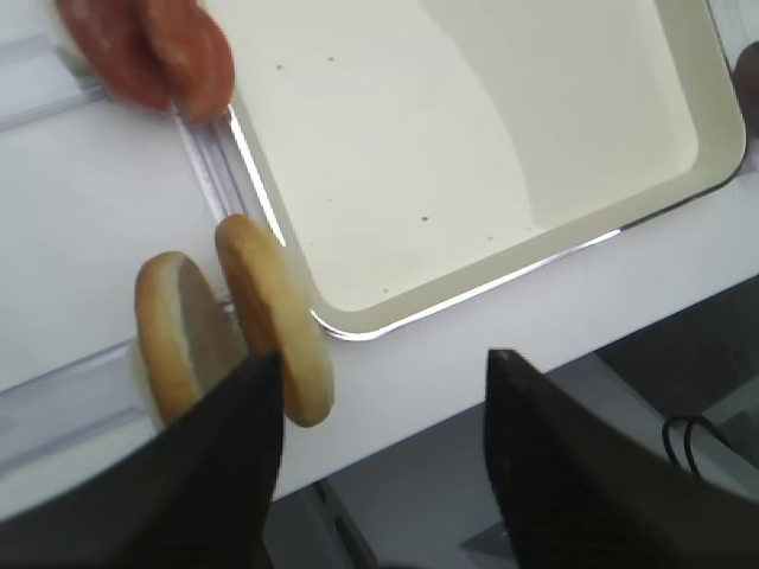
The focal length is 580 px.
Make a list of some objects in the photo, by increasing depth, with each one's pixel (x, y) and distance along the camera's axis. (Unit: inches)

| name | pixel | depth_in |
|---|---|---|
| red sausage | [110, 34] | 8.6 |
| red sausage | [195, 55] | 8.9 |
| clear plastic container | [95, 186] | 10.6 |
| beige tray | [412, 159] | 11.5 |

